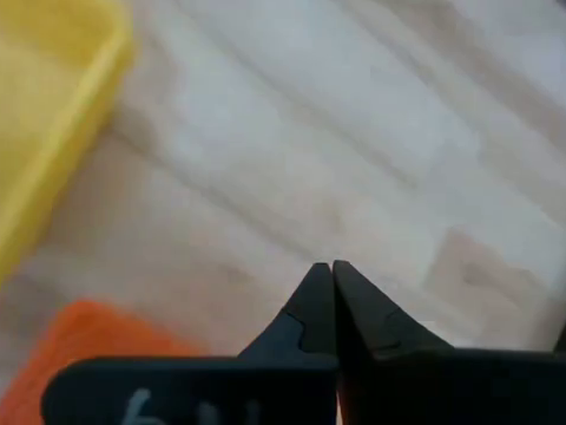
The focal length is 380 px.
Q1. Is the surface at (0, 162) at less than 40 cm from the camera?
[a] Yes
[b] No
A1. a

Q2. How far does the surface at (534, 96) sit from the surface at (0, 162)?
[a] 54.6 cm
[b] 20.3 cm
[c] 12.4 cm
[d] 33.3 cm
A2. d

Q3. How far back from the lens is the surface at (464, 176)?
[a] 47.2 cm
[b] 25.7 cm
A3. b

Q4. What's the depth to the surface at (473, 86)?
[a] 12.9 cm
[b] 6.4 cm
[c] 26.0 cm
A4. c

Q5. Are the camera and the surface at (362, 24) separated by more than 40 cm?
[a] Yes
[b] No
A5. b

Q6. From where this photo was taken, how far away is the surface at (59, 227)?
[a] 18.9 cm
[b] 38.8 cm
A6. a

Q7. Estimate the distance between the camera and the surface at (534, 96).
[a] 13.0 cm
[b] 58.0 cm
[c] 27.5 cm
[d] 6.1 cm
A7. c

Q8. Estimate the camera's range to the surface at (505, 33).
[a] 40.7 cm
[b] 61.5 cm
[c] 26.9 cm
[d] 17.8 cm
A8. c

